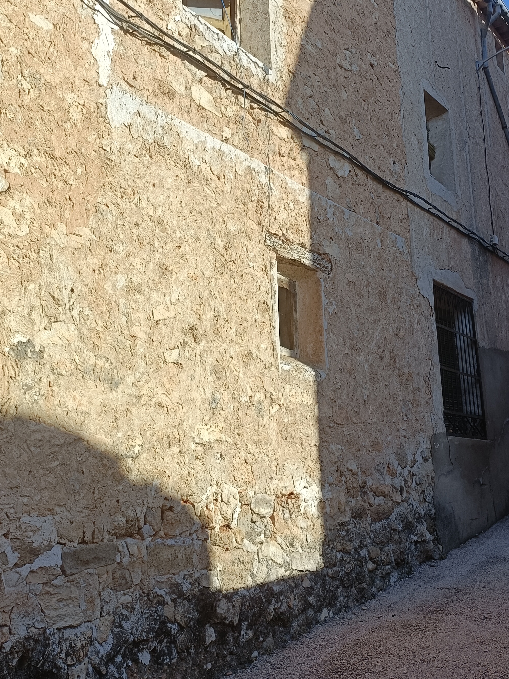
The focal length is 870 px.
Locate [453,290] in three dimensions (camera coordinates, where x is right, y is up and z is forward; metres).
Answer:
(1.73, 0.43, 7.56)

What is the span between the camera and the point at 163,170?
167 inches

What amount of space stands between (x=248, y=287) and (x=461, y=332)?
3526 mm

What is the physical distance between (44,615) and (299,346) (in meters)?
2.45

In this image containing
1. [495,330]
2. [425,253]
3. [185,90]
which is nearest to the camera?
[185,90]

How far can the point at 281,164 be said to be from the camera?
524cm

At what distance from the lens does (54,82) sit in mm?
3697

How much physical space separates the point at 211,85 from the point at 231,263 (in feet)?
3.26

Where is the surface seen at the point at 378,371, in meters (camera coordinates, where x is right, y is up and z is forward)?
(0.85, -0.21, 6.02)

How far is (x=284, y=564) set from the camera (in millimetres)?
4815

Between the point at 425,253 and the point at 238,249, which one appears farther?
the point at 425,253

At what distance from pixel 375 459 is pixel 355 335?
822 millimetres

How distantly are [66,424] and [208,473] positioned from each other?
0.95m

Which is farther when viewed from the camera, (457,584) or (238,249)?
(457,584)

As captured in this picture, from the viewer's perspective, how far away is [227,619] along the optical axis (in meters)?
4.33

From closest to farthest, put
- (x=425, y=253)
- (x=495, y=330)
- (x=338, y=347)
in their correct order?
(x=338, y=347), (x=425, y=253), (x=495, y=330)

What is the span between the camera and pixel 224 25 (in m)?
5.44

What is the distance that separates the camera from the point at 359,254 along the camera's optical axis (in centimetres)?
599

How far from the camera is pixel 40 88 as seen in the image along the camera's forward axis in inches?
143

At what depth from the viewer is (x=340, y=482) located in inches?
213

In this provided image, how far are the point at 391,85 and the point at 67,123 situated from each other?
3.88m

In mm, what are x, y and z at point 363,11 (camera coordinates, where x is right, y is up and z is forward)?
(859, 2573, 6613)

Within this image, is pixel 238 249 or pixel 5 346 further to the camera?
pixel 238 249
